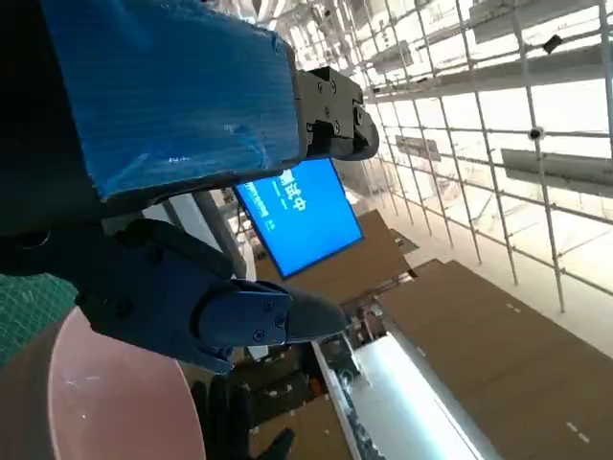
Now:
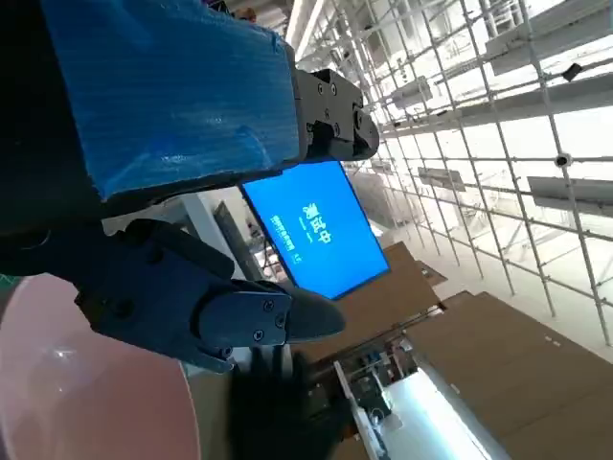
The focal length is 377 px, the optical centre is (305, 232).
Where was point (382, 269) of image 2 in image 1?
[356, 237]
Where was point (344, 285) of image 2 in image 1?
[318, 252]
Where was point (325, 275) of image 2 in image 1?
[299, 243]
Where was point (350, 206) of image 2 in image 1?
[326, 173]
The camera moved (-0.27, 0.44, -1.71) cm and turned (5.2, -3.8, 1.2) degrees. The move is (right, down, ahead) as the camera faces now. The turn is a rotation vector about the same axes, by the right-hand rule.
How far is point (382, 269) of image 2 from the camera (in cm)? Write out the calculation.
Match in image 1: (356, 237)
Lens distortion: small
Without the rotation = (356, 237) rotated by (-5.2, 3.8, -1.2) degrees = (383, 270)
Shift in x = 383 − 382 = 1 px, too small to triangulate
Depth ≈ 137.0 cm
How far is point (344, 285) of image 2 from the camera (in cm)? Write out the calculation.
Match in image 1: (318, 252)
Lens distortion: small
Without the rotation = (318, 252) rotated by (-5.2, 3.8, -1.2) degrees = (344, 286)
Shift in y = 286 − 285 = 1 px, too small to triangulate
Depth ≈ 135.8 cm
